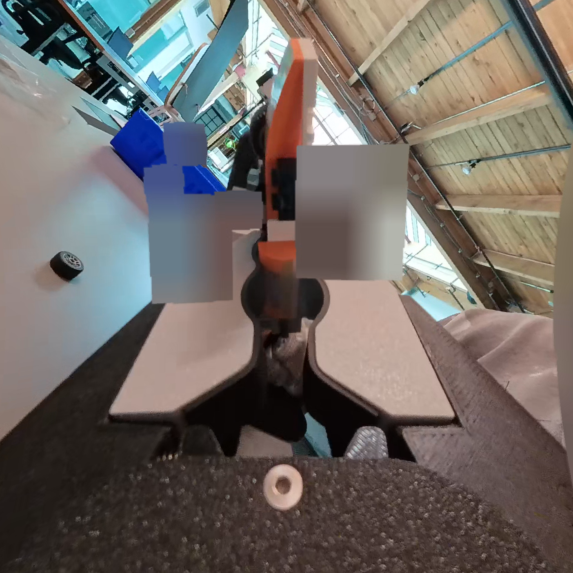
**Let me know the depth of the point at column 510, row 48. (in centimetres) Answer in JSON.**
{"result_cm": 269.4}

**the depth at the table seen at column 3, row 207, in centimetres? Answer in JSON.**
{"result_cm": 24.1}

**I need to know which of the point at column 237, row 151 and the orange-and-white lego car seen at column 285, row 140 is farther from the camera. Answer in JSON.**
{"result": "point at column 237, row 151"}

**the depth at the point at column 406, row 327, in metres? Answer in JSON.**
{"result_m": 0.084}

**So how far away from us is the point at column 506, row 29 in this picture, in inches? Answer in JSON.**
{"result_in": 101.8}

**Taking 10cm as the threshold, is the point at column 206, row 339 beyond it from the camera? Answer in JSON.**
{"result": false}

